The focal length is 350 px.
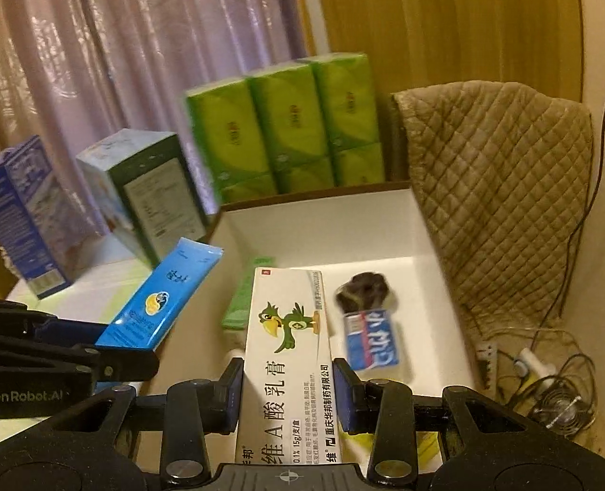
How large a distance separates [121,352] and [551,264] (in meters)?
0.789

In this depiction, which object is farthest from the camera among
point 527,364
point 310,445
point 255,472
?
point 527,364

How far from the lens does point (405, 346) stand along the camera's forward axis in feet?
1.214

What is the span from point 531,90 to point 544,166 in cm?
14.5

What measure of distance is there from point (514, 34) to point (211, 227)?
1.996 ft

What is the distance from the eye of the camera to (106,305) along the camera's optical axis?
52.8 cm

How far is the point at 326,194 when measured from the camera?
439mm

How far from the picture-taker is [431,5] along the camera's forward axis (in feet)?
1.512

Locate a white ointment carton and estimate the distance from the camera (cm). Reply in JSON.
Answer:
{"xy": [287, 366], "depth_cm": 13.1}

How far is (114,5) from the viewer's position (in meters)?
1.062

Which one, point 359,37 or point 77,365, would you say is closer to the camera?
point 77,365

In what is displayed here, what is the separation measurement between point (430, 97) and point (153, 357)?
52.7 cm

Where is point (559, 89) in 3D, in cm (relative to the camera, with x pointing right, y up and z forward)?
(49.8, 31.9, 51.2)

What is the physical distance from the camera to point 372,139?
0.500 metres

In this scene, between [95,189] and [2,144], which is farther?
[2,144]

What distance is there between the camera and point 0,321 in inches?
5.91

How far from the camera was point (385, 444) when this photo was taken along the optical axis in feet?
0.207

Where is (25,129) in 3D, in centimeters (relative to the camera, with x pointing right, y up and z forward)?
(-137.5, 63.2, 132.8)
